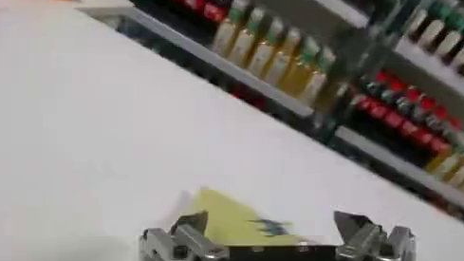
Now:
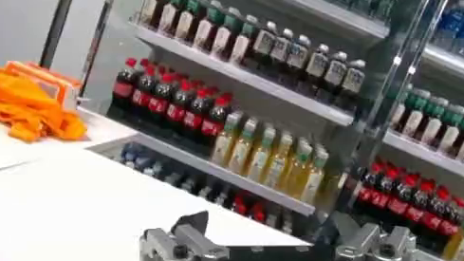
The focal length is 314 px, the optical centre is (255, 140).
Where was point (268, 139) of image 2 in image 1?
[274, 32]
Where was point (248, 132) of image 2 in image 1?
[253, 22]
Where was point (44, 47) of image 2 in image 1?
out of view
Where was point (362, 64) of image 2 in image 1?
out of view
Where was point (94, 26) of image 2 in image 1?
out of view
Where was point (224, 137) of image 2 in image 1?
[228, 24]
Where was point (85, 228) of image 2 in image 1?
[78, 83]
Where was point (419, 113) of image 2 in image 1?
[440, 23]
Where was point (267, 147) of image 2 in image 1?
[272, 42]
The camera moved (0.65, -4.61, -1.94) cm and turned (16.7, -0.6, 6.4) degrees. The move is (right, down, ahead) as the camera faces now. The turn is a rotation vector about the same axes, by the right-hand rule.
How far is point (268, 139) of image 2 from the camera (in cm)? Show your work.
In image 1: (274, 32)
Lens distortion: small
With the camera's turn undone = (274, 32) rotated by (-16.7, 0.6, -6.4) degrees = (270, 126)
Disparity in y = 126 - 139 = -13 px
Pixels from centre = 126 - 140 = -14 px
Depth = (focal length × move down - pixels from centre × move ahead) / disparity = (314 × (-4.61) - (-14) × (-1.94)) / (-13) = (-1447.54 - 27.16) / (-13) = -1474.7 / (-13) = 113.4 cm
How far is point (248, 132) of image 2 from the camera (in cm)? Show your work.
In image 1: (253, 22)
Lens distortion: small
With the camera's turn undone = (253, 22) rotated by (-16.7, 0.6, -6.4) degrees = (249, 119)
Disparity in y = 119 - 132 = -13 px
Pixels from centre = 119 - 140 = -21 px
Depth = (focal length × move down - pixels from centre × move ahead) / disparity = (314 × (-4.61) - (-21) × (-1.94)) / (-13) = (-1447.54 - 40.74) / (-13) = -1488.28 / (-13) = 114.5 cm
